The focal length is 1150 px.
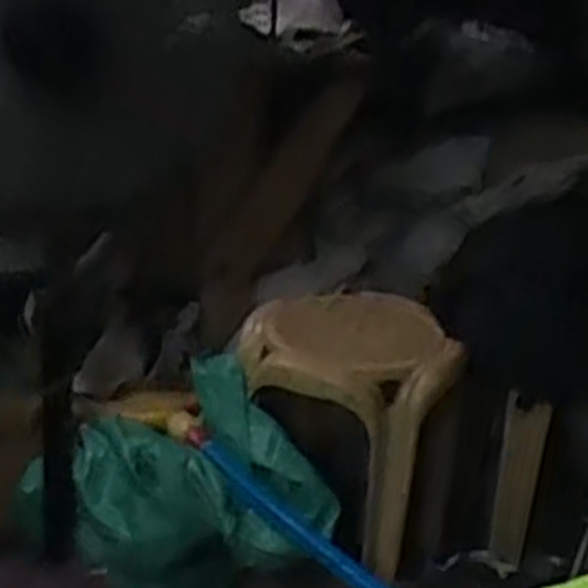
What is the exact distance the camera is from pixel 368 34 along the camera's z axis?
6.668 ft

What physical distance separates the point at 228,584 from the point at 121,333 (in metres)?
0.527

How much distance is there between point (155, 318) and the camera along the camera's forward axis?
1903 millimetres

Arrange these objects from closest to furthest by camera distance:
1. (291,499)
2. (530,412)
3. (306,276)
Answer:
1. (291,499)
2. (530,412)
3. (306,276)

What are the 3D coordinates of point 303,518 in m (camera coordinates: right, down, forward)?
(0.013, 0.293, 1.480)

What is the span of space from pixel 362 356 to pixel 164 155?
527mm

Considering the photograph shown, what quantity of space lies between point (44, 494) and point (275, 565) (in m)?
0.396

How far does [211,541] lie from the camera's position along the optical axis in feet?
5.009

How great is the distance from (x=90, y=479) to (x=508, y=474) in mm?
631

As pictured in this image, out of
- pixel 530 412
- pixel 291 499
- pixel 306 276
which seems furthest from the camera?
pixel 306 276

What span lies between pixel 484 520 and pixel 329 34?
898 mm

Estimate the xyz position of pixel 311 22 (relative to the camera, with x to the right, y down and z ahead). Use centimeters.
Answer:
(2.9, -46.8, 200.4)

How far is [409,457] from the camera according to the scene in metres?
1.592

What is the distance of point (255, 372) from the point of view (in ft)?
5.310

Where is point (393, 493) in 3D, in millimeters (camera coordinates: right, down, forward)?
(141, 283, 1619)

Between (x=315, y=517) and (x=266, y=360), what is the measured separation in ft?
0.788

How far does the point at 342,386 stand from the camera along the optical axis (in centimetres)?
152.4

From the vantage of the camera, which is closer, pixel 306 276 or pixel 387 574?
pixel 387 574

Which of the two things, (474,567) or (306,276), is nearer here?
(474,567)

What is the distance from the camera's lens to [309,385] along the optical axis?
5.034 feet

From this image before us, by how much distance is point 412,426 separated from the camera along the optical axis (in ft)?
5.076

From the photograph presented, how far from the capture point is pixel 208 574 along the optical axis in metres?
1.515

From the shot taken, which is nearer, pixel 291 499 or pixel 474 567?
pixel 291 499
